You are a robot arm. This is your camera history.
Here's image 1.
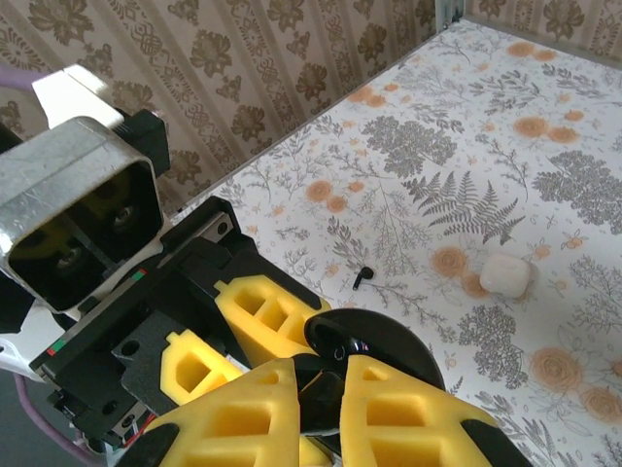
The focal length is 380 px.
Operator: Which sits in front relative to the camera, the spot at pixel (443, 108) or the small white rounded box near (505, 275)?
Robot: The small white rounded box near (505, 275).
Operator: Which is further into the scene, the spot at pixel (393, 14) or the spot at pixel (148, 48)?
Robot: The spot at pixel (393, 14).
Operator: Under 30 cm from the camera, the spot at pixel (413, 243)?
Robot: Nope.
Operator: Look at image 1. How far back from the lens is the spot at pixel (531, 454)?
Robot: 32.3 cm.
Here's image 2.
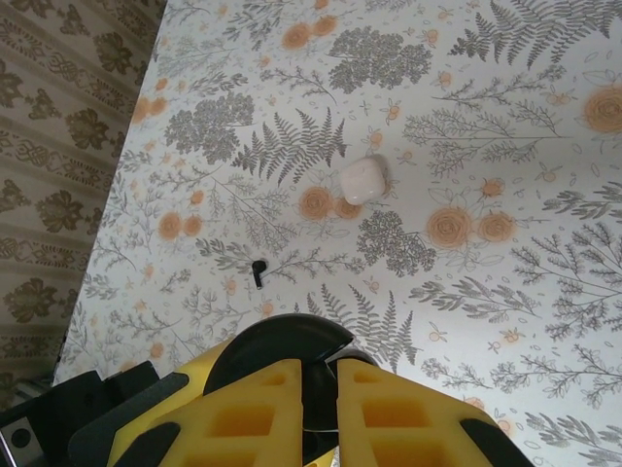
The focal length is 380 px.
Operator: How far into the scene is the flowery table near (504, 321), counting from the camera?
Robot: 33.0 cm.
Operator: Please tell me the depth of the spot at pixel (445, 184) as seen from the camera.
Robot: 37.8 cm.
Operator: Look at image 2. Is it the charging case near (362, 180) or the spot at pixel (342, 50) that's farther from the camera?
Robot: The spot at pixel (342, 50).
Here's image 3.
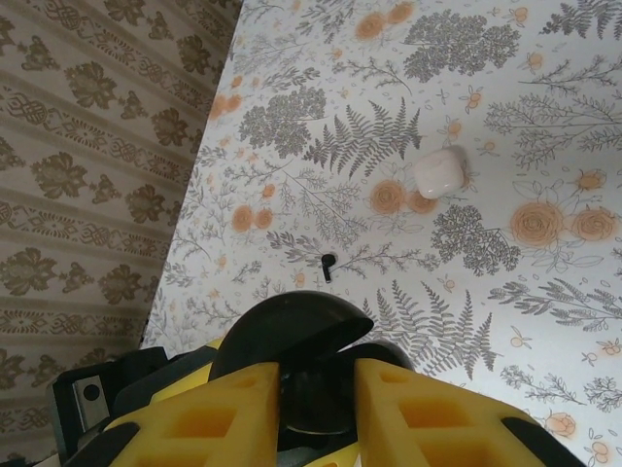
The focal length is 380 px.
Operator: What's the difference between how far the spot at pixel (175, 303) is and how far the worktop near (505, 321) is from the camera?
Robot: 24.6 cm.
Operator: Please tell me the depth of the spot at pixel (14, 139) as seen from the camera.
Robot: 49.3 cm.
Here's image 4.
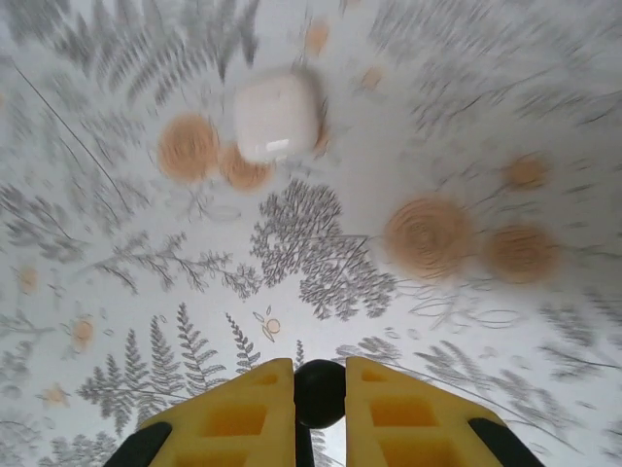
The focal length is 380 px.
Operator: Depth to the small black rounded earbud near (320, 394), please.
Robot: 8.4 cm.
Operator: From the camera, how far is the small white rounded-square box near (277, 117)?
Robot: 19.2 cm.
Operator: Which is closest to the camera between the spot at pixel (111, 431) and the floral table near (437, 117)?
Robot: The floral table near (437, 117).
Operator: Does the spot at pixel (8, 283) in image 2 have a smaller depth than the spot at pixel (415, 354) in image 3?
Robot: Nope.
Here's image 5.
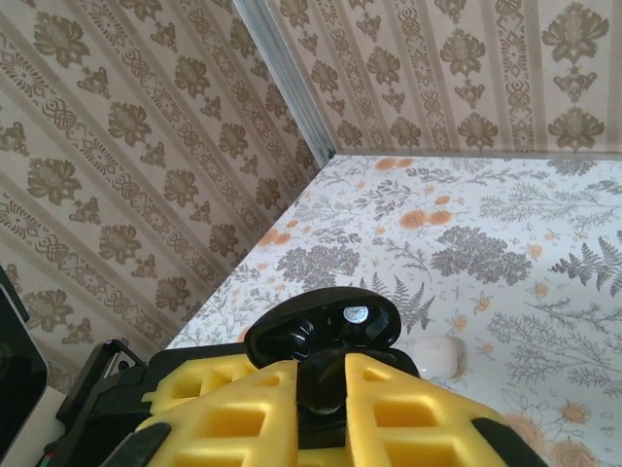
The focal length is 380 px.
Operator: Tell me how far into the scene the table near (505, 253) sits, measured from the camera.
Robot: 47.2 cm.
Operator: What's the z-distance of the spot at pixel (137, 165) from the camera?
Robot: 62.6 cm.
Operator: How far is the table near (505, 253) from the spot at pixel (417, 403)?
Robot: 45.8 cm.
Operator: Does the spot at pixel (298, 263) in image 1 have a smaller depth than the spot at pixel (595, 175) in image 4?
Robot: Nope.
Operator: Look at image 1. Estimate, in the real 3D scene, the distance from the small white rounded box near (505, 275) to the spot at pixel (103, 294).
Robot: 38.1 cm.
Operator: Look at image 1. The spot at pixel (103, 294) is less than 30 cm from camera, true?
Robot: Yep.
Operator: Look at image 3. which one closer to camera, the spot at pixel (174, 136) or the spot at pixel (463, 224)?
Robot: The spot at pixel (463, 224).
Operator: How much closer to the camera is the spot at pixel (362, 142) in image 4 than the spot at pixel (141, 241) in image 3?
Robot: 45.5 cm.
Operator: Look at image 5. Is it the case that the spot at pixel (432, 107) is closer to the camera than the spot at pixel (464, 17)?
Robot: Nope.
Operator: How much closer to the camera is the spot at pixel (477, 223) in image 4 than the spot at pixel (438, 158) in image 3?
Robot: 19.6 cm.
